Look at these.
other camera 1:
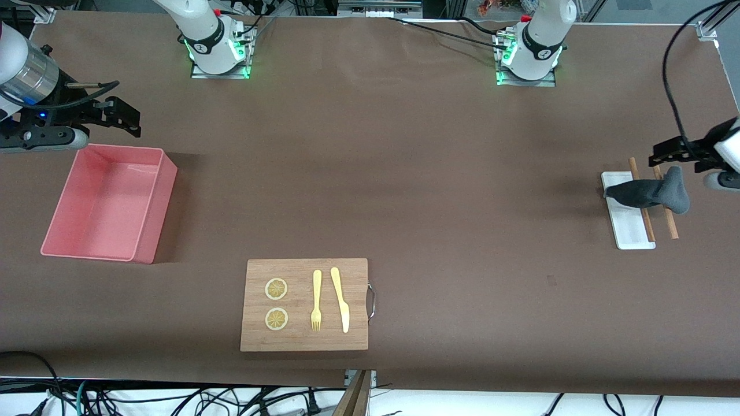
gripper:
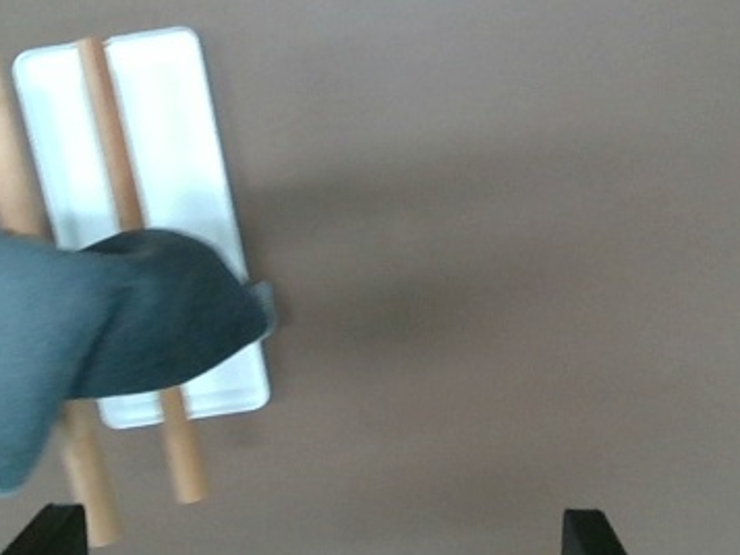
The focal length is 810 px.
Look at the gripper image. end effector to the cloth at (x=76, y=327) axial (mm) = 164
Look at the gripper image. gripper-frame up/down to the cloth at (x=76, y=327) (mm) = up: 4
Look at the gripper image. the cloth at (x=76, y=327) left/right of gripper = left
